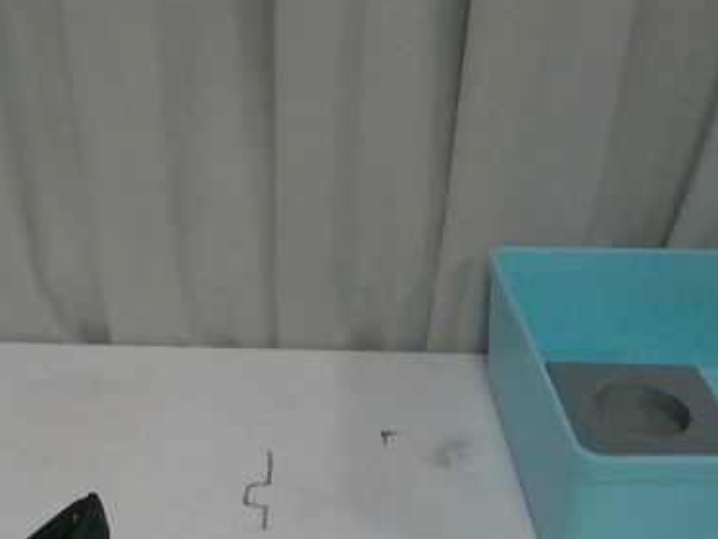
The straight-line distance between the gripper tips and the blue box at pixel (601,520) is 31.1 centimetres.
